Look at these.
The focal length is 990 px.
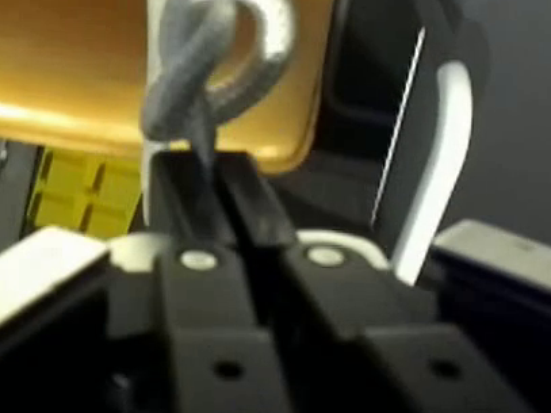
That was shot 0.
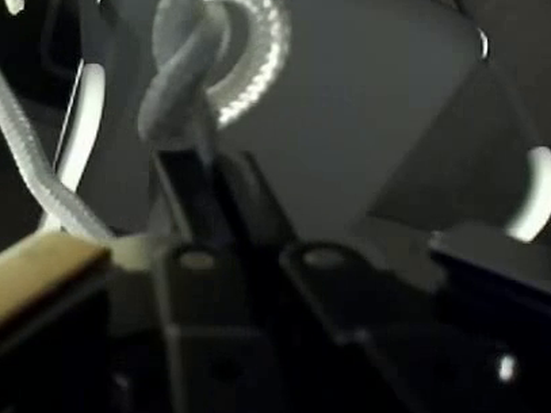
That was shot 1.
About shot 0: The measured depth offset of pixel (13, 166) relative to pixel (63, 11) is 8 cm.
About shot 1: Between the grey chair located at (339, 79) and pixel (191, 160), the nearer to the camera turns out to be pixel (191, 160).
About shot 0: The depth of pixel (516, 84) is 110 cm.
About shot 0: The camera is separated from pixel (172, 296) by 11 cm.
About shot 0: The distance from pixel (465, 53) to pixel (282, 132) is 63 cm.
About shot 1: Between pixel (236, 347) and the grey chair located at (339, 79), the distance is 121 cm.
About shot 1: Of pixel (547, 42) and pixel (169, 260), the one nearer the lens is pixel (169, 260).
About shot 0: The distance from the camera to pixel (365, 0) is 152 cm.
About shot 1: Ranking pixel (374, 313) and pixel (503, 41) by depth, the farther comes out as pixel (503, 41).
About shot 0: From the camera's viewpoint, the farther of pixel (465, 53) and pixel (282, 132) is pixel (465, 53).
